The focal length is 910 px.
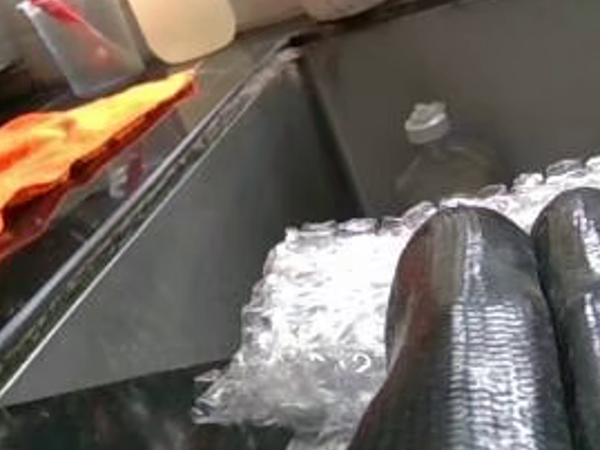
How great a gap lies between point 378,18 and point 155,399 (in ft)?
1.409

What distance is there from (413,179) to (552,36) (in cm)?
13.6

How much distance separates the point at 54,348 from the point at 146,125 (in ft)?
0.719

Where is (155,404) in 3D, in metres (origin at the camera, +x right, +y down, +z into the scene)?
(-0.034, 0.044, 0.228)

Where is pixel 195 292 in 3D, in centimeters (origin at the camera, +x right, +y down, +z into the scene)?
(-4.6, 3.1, 42.1)

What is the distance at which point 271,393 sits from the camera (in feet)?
0.607

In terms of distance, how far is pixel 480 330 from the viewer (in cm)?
6.8

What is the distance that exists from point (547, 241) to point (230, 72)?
51.2 cm

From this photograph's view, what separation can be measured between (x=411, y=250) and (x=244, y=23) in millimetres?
621

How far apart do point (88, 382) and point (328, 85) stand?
34.3cm

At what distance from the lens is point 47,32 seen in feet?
2.130

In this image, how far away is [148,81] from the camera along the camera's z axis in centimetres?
64.6

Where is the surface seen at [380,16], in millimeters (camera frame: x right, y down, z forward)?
(56, -144, 608)

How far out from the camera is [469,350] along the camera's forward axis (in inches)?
2.58

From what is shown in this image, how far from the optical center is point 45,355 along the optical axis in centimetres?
32.2

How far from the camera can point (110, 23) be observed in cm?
65.9

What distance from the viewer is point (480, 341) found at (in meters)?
0.066

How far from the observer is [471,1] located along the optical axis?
0.580m
